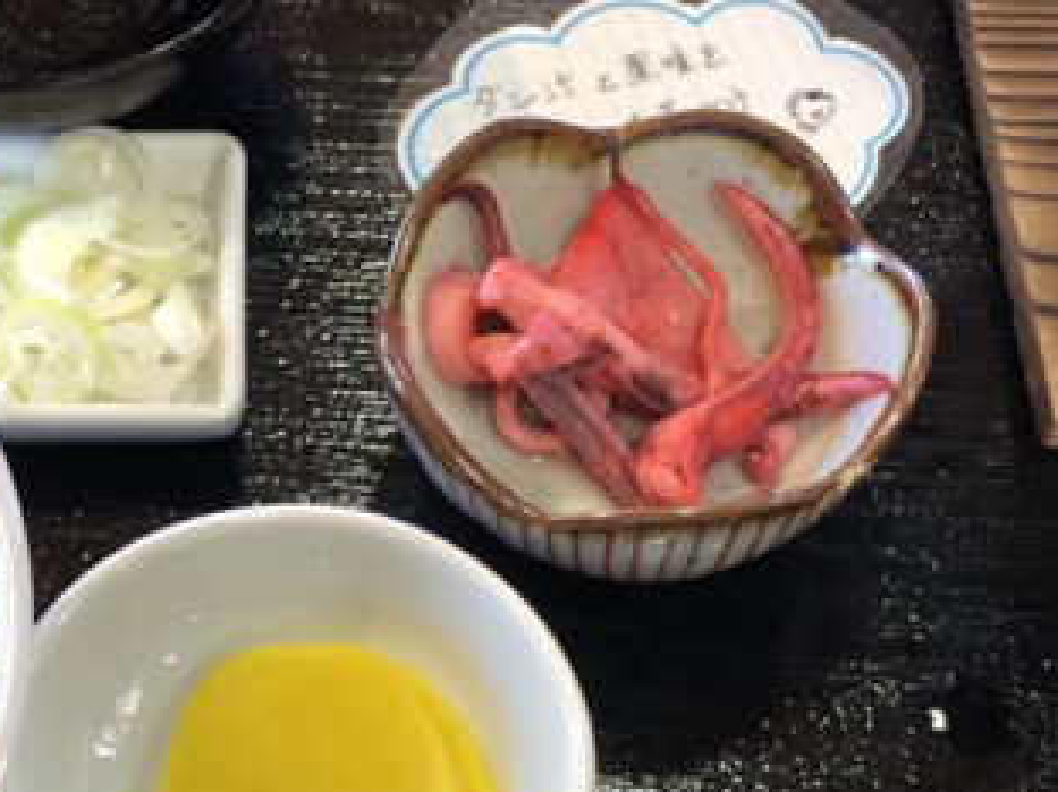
| real distance the spot at (641, 671) to the pickled squid dish at (637, 348) | 4.3 centimeters |
| 3D dist the spot at (743, 321) to the small round white dish at (151, 681) | 9.5 centimeters |
| the spot at (617, 15) to the spot at (794, 311) straight line | 6.5 centimeters |
| the pickled squid dish at (637, 348) z distance from camera | 32.1 centimeters |
| farther object (the spot at (641, 671) | the spot at (617, 15)) | The spot at (617, 15) |
